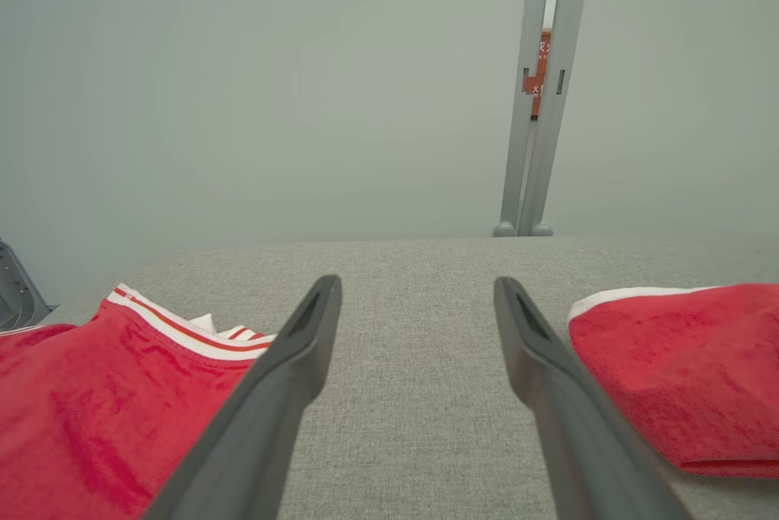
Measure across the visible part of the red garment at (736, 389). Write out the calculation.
Real size: about 9.4 cm
Edge pixels: (736, 285), (736, 475)
Apparent size = 475 - 285 = 190 px
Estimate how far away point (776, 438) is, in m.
0.156
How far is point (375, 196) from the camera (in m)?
0.693
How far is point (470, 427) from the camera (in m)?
0.208
